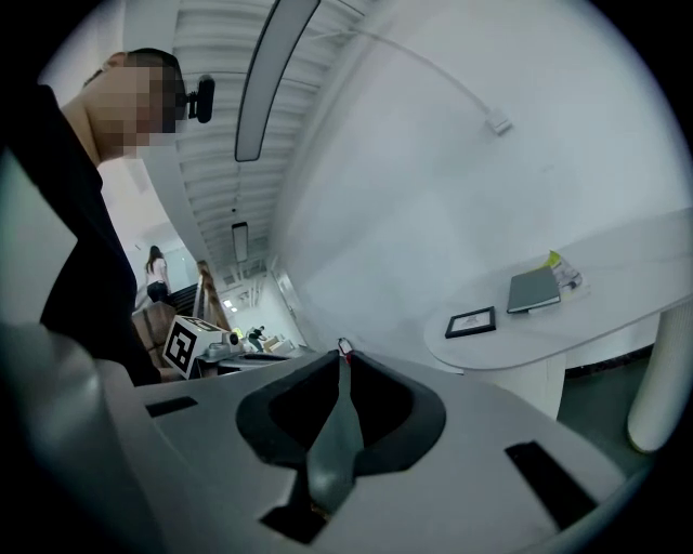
Tell me how far into the scene pixel 399,219 sits, measured from the camera. Answer in a sentence. Answer: Measured from the camera, pixel 399,219 is 96 cm away.
distance camera pixel 381,172
Answer in a sentence. Answer: Pixel 381,172 appears at a camera distance of 92 cm.
How far does the camera sit from pixel 409,327? Answer in a sentence. Answer: Along the camera's viewing axis, pixel 409,327 is 122 cm out.
Can you tell me which is farther away, pixel 303,302 or pixel 208,225? Answer in a sentence. Answer: Between pixel 303,302 and pixel 208,225, the greater distance from the camera belongs to pixel 303,302.
How far off is pixel 311,291 from whoever took this picture? Answer in a sentence. Answer: By my estimate, pixel 311,291 is 238 cm from the camera.
